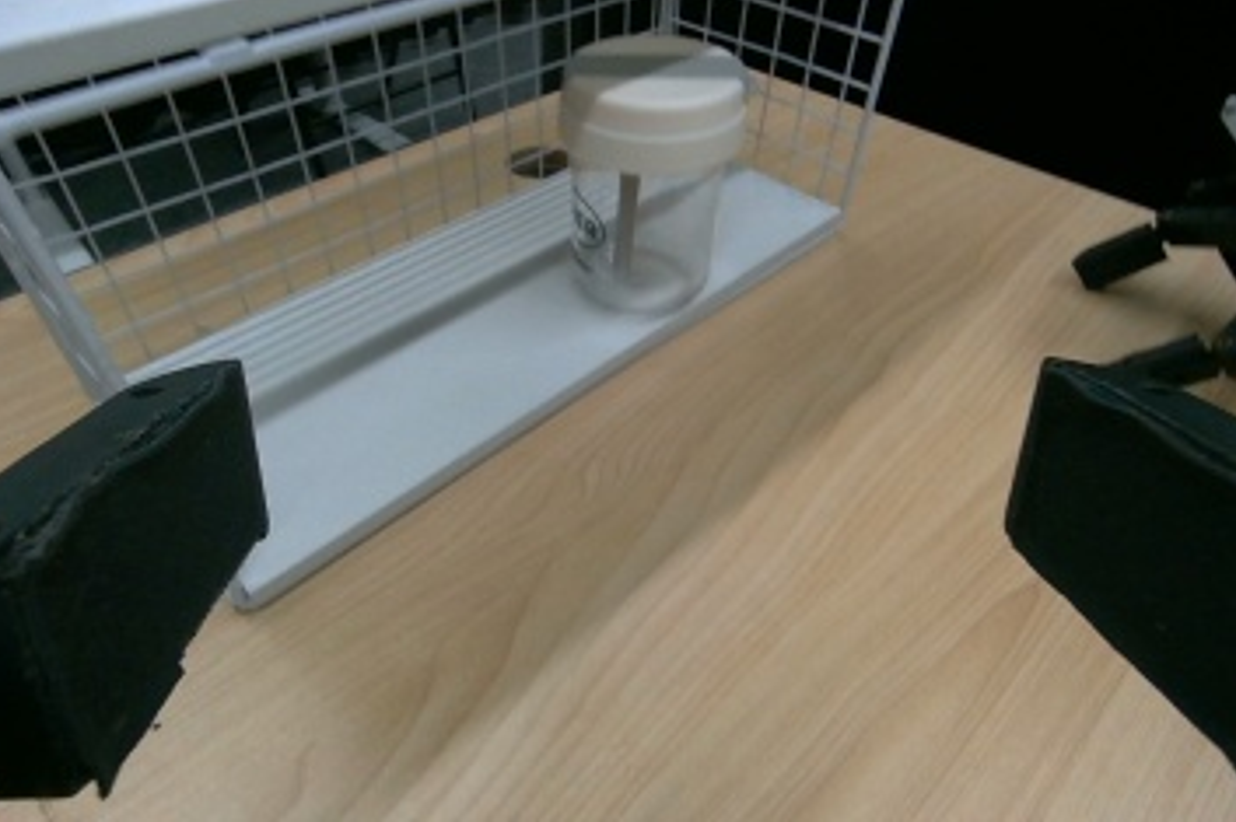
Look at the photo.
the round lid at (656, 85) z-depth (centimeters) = 31.1
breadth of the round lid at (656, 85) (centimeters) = 7.6
